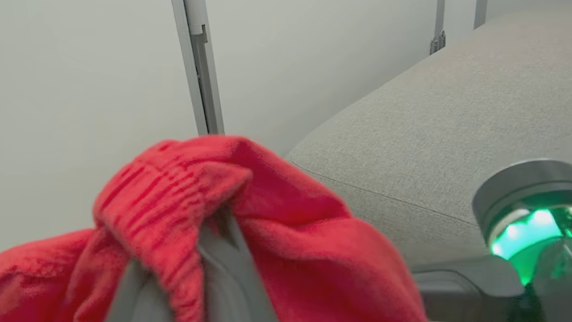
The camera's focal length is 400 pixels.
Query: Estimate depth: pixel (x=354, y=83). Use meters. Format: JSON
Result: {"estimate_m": 1.221}
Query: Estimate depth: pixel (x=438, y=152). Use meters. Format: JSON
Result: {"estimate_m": 0.521}
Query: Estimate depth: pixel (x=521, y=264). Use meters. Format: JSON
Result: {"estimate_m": 0.146}
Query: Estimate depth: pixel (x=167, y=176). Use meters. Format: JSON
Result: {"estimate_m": 0.088}
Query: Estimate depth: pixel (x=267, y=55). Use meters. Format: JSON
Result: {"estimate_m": 0.889}
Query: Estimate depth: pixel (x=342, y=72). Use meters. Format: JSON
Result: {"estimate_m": 1.153}
